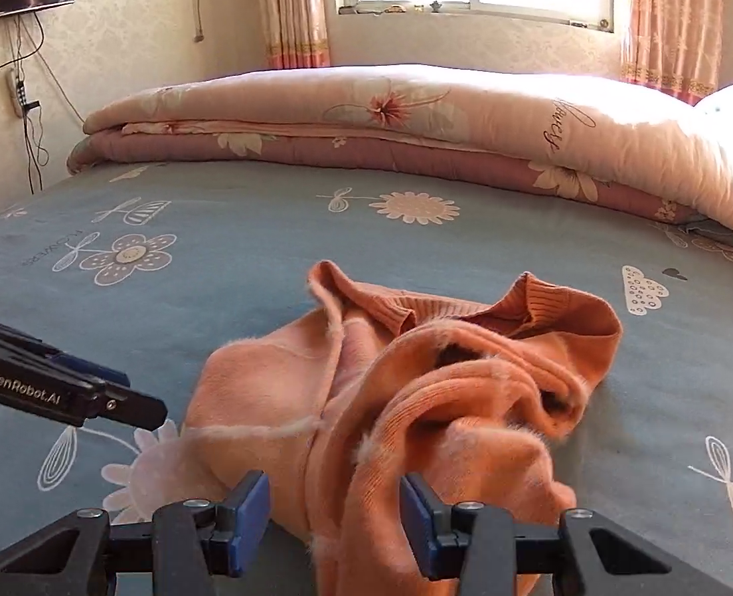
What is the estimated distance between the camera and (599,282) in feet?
2.01

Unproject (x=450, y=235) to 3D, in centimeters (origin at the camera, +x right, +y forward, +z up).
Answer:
(12.6, 73.9, 9.6)

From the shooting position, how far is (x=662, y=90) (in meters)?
1.80

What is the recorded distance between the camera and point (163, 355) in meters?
0.49

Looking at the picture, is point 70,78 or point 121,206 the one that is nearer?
point 121,206

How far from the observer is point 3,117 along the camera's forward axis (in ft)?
4.76

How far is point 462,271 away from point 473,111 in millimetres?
408

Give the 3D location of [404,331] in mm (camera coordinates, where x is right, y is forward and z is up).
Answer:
(38, 494, -33)

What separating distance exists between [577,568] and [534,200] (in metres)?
0.90

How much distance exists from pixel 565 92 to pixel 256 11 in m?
2.27

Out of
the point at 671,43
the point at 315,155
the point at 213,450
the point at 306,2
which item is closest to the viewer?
the point at 213,450

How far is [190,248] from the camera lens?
722 mm

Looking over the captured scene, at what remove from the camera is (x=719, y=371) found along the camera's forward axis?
17.78 inches

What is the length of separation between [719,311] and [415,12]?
2256 mm

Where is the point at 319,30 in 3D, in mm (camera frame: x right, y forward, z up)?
(-228, 2377, 1444)

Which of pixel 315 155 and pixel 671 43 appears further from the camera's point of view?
pixel 671 43

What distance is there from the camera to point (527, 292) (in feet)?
1.52

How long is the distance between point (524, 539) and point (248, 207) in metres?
0.84

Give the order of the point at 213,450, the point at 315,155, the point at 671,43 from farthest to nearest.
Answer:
the point at 671,43
the point at 315,155
the point at 213,450

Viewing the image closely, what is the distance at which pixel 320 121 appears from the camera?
1030 mm

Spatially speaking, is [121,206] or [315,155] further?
[315,155]

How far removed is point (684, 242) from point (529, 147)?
33.0cm

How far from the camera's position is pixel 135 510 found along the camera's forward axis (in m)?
0.33
